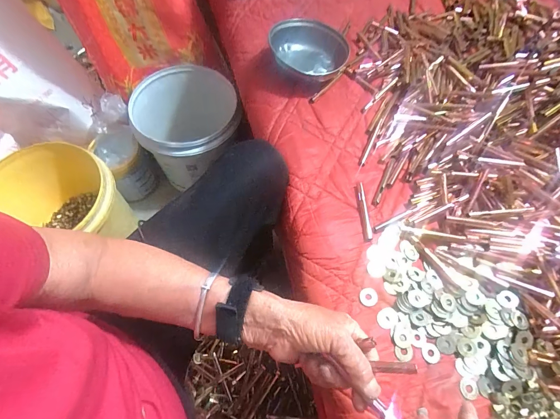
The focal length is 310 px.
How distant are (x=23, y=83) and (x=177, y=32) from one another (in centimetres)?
41.1

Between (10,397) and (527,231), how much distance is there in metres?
0.551

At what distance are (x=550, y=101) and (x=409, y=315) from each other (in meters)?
0.427

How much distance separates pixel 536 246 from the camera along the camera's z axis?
1.358 feet

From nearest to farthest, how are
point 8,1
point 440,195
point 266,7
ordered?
point 440,195
point 266,7
point 8,1

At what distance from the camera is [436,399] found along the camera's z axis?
353 millimetres

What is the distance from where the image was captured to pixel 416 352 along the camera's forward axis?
1.236 feet

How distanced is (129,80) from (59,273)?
0.752 m

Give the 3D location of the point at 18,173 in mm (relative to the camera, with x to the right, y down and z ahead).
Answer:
(-651, -91, 776)

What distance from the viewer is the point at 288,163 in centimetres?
48.1

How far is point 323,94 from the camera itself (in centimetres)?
55.5

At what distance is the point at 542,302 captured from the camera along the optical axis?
0.393 metres

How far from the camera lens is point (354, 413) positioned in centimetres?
34.2

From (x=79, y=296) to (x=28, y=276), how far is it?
6.6 centimetres

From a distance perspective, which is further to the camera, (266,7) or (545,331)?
(266,7)

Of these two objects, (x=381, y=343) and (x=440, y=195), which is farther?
(x=440, y=195)

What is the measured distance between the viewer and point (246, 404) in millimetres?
583

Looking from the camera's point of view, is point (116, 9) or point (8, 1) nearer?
point (116, 9)

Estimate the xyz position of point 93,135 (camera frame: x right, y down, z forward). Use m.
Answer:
(-0.539, -0.215, 0.902)

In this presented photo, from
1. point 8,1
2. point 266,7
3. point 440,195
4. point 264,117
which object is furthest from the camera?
point 8,1

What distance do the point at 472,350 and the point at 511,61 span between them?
1.646 feet

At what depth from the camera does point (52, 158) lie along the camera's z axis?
0.762 metres

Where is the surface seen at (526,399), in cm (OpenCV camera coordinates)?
(27.4, 21.2, 34.7)
